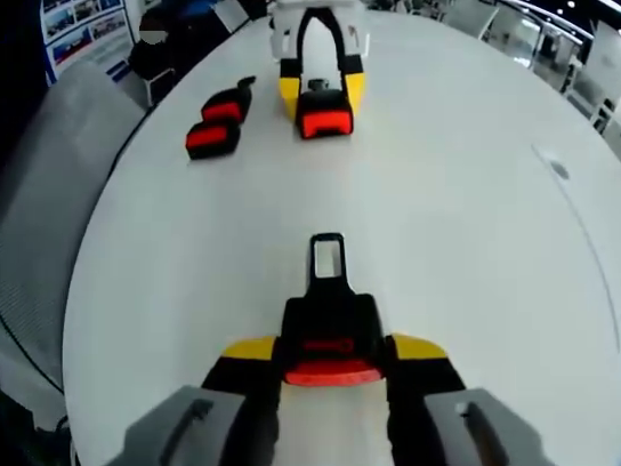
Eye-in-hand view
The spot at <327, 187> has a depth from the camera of 184 mm.
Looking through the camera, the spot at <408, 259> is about 146 mm away.
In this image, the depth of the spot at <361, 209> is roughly 171 mm.
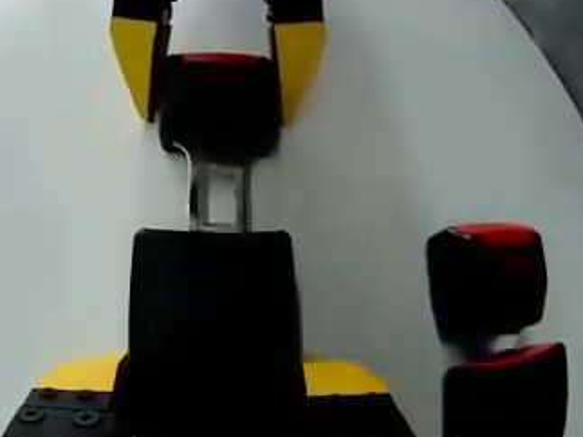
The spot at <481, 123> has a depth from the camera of 217 mm.
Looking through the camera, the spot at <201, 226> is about 152 mm away.
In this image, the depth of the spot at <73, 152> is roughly 157 mm.
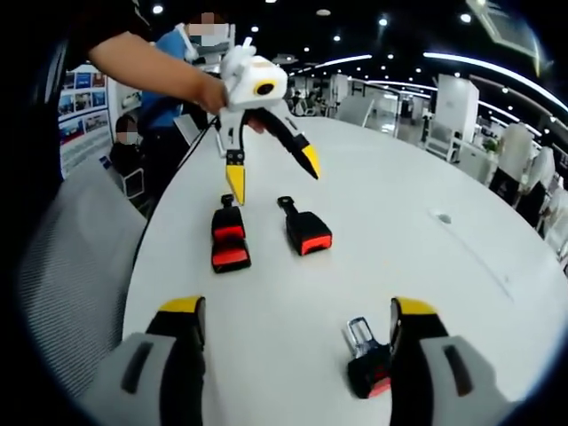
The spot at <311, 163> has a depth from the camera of 240 mm.
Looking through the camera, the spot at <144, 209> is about 1434 mm away.
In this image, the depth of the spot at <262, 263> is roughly 247 mm.
